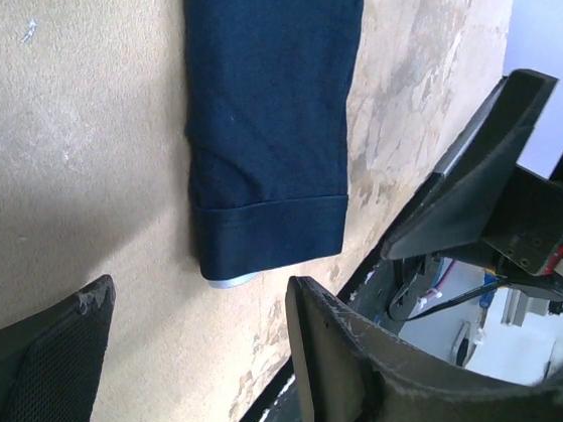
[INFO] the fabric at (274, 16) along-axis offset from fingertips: 0.089 m
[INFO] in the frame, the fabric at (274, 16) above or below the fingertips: above
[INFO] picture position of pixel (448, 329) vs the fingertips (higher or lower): lower
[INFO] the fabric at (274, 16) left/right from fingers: 0.024 m to the right
